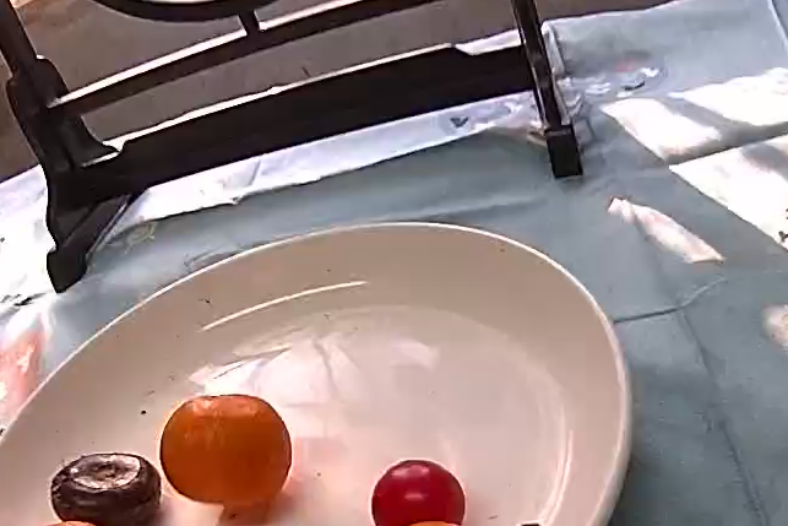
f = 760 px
Prompt: Find the depth of the smooth orange fruit at <226, 446>.
[a] 15 cm
[b] 9 cm
[c] 26 cm
Response: c

Prompt: More than 10 cm wide: is that true of the smooth orange fruit at <226, 446>?
[a] Yes
[b] No
Response: b

Prompt: From the camera's point of view, which is nearer: the small red tomato at <417, 491> or the dark wrinkled fruit at <110, 491>?
[a] the dark wrinkled fruit
[b] the small red tomato
Response: b

